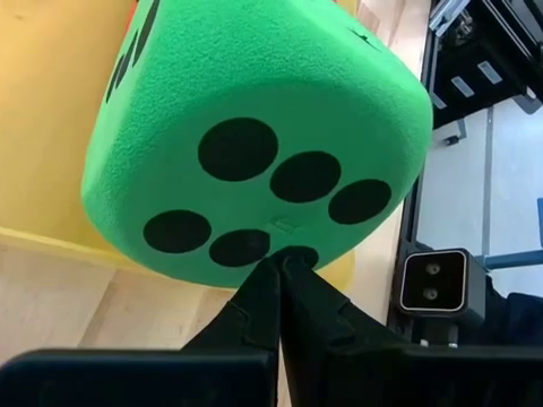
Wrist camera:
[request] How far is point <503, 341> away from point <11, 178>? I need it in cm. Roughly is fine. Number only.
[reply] 88
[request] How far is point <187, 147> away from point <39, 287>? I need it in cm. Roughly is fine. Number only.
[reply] 12
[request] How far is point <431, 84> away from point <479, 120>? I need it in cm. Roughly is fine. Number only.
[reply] 253
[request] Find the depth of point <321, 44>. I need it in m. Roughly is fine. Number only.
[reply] 0.07
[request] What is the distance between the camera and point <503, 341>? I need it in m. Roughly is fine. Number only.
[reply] 0.75
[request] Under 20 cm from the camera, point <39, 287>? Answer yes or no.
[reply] Yes.
